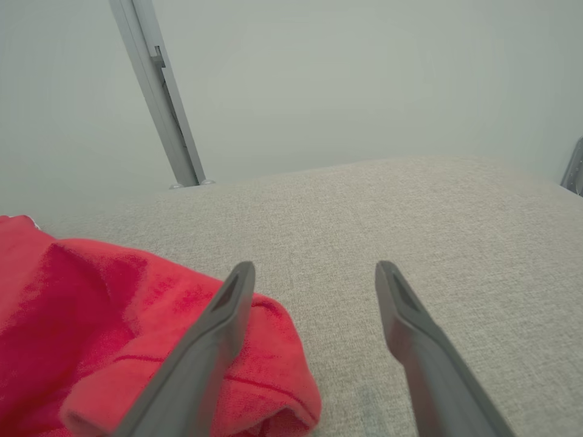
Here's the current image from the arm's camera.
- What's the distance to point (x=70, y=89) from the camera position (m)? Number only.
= 0.595
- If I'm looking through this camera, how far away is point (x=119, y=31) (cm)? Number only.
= 55.6
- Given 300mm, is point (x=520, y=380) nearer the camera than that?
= Yes
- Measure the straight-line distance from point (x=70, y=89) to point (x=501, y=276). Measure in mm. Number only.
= 743
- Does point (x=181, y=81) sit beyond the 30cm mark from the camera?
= Yes
